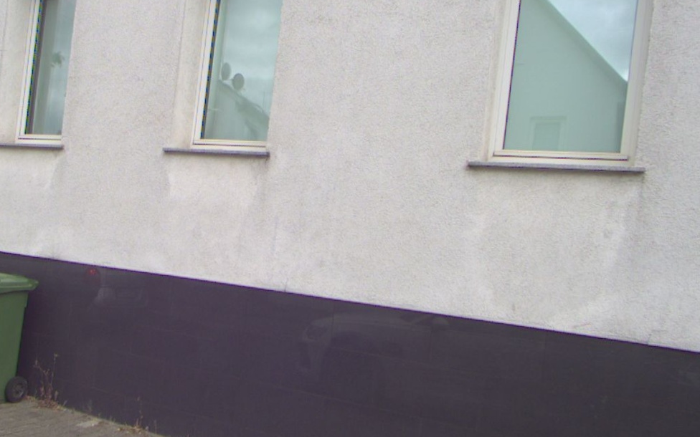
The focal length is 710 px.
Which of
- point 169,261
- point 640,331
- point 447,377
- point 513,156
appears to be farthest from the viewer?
point 169,261

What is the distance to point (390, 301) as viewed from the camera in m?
4.31

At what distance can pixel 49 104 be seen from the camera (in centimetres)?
603

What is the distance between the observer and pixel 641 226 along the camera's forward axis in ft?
13.0

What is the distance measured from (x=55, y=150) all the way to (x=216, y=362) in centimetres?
214

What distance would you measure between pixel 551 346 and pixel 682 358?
1.92 feet

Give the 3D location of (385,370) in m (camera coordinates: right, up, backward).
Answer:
(0.20, -0.86, -4.23)

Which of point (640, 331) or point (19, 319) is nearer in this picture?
point (640, 331)

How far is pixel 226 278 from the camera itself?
468cm

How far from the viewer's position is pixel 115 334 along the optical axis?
492cm

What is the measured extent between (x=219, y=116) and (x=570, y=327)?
2.73 metres

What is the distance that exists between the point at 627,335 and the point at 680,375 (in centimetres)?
28

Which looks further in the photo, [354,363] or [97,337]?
[97,337]

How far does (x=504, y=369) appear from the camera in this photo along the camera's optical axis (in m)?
4.04

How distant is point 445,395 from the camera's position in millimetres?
4109

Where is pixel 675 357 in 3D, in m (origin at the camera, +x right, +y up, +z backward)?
(1.57, -0.66, -3.79)

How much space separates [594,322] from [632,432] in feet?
1.80

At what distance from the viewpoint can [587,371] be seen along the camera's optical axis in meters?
3.91

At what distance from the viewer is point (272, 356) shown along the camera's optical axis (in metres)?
4.51

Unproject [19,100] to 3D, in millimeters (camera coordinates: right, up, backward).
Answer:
(-2858, 1000, -5814)

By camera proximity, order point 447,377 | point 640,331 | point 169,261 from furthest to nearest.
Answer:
point 169,261 > point 447,377 > point 640,331

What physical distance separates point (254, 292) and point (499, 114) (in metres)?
1.83
